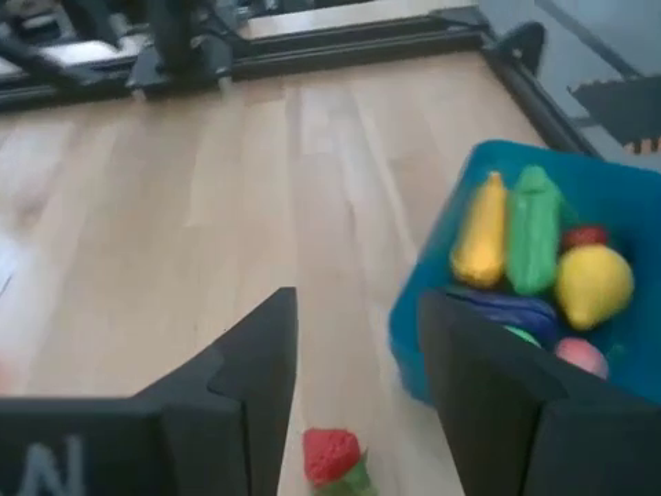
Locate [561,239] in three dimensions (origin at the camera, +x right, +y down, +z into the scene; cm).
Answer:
(15.7, -0.6, 31.1)

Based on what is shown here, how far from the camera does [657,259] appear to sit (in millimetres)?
273

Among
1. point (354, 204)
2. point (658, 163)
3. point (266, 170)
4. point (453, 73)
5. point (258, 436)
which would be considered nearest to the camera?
point (258, 436)

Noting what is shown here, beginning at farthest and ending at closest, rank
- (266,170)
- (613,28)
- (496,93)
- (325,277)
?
(613,28) → (496,93) → (266,170) → (325,277)

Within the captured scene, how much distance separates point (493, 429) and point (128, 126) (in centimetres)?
54.4

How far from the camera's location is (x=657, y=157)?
1.768m

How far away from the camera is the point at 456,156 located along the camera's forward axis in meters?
0.427

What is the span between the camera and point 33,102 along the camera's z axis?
557mm

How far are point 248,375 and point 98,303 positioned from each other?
326 millimetres

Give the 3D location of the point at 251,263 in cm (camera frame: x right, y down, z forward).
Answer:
(-6.4, 1.3, 35.8)

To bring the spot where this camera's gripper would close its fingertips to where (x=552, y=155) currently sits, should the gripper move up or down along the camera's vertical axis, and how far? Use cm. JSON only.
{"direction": "up", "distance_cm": 8.2}

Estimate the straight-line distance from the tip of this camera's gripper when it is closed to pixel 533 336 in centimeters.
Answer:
19.3

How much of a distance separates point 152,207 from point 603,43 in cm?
277.7

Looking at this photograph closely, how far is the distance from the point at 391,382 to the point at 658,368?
0.138m

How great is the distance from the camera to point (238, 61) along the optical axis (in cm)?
55.7

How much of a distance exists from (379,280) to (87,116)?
1.426 ft

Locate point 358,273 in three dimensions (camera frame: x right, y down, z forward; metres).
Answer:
(0.021, 0.019, 0.344)

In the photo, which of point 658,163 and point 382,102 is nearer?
point 382,102

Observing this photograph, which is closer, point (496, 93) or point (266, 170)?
point (266, 170)

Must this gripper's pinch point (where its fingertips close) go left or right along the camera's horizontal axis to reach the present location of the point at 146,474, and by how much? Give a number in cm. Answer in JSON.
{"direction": "left", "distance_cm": 2.1}

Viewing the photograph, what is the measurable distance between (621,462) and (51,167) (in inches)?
21.70

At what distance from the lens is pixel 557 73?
2.252 meters

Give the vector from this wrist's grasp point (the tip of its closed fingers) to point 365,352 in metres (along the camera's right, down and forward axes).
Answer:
(0.017, 0.051, 0.190)

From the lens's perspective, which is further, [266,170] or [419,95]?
[419,95]

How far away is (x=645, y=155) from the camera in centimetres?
178.7

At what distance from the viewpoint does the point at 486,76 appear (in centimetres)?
52.0

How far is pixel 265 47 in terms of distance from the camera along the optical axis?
57.5 cm
